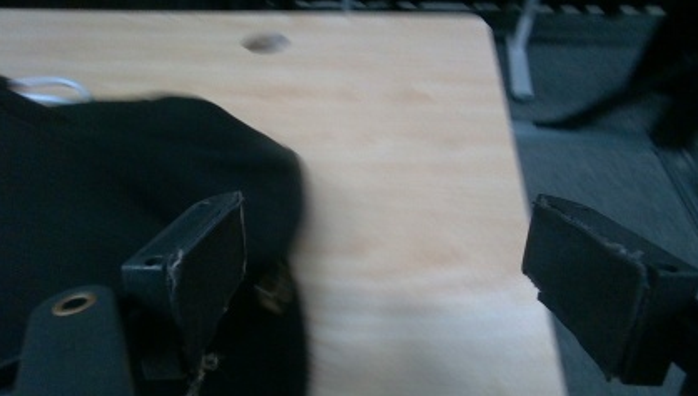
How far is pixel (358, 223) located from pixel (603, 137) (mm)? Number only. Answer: 1233
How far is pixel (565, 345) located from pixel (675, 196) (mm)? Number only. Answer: 588
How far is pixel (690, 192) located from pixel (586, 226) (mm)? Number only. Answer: 1255
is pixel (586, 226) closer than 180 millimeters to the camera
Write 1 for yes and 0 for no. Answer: 1
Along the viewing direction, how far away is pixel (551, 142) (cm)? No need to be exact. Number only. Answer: 114
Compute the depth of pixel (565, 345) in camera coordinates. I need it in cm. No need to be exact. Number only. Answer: 74
